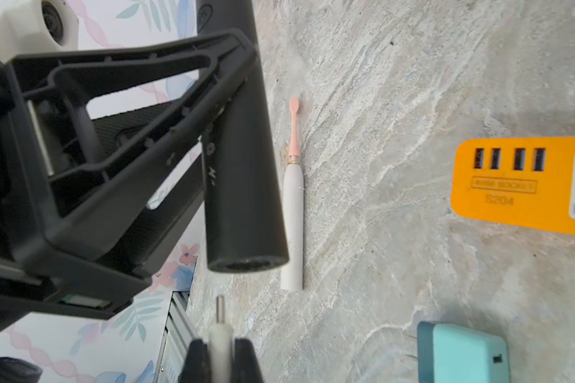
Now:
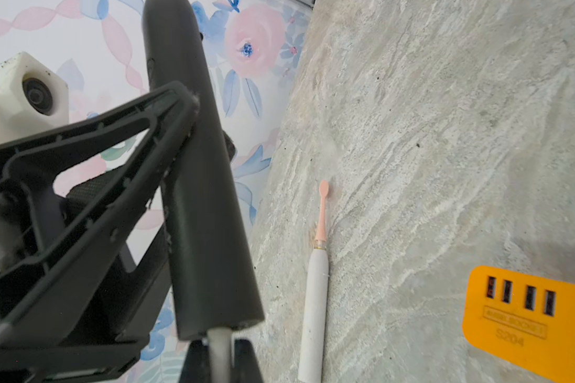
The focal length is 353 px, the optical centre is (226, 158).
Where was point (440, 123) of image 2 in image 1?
[414, 17]
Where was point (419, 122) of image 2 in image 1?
[392, 20]
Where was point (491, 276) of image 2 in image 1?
[479, 147]
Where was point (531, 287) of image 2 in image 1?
[520, 149]
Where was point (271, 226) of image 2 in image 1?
hidden
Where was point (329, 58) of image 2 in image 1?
out of view
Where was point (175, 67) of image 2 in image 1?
moved
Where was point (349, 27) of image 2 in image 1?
out of view
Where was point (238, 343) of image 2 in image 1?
on the gripper
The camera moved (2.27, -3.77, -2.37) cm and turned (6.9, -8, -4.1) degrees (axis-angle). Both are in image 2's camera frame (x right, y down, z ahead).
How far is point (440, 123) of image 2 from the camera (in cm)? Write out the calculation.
Match in image 1: (414, 17)
Lens distortion: small, but non-square pixels can throw off triangulation
Depth by eye ≈ 32.8 cm
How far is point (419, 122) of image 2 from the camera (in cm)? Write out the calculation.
Match in image 1: (392, 20)
Lens distortion: small, but non-square pixels can throw off triangulation
Depth by eye ≈ 35.2 cm
